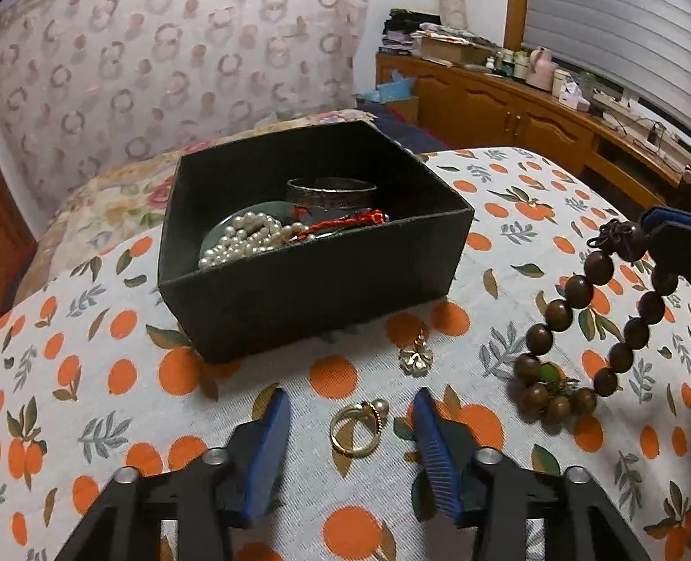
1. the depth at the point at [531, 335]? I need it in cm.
12.6 centimetres
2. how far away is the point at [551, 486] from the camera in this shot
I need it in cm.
5.7 centimetres
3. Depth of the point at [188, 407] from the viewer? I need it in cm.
12.1 centimetres
